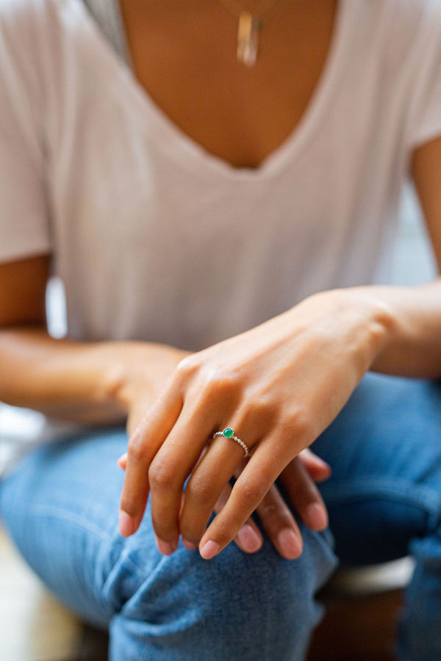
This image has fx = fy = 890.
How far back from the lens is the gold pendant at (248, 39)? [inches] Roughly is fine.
Maybe 20 inches.
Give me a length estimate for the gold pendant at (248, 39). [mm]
Roughly 31 millimeters.
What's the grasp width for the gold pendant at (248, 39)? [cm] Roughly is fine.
1 centimeter, roughly.
